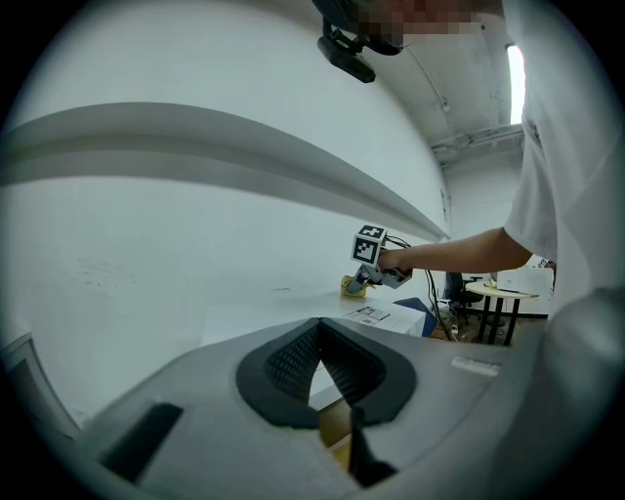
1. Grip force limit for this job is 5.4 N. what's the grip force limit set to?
The grip force limit is 5.4 N.
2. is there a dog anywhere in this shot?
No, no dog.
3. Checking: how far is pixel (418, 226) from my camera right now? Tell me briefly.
Somewhere near 1365 millimetres.
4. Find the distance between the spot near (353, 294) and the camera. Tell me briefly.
Somewhere near 418 millimetres.
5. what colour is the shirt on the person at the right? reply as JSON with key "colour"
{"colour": "white"}
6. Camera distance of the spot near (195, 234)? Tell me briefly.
Its depth is about 385 millimetres.
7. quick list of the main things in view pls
gripper, person's arm, marker cube, table, chair, cables
